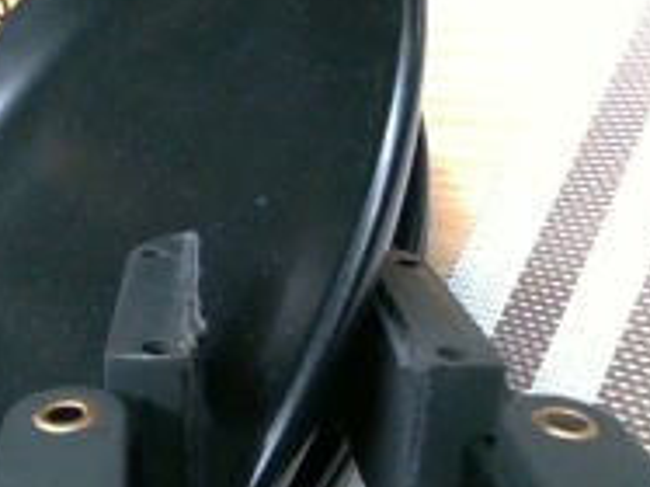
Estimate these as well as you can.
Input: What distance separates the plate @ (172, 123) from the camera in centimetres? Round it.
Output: By my estimate, the plate @ (172, 123) is 18 cm from the camera.
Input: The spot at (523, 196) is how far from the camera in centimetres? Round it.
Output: The camera is separated from the spot at (523, 196) by 18 cm.
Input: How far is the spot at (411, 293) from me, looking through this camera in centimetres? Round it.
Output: Looking through the camera, the spot at (411, 293) is about 9 cm away.
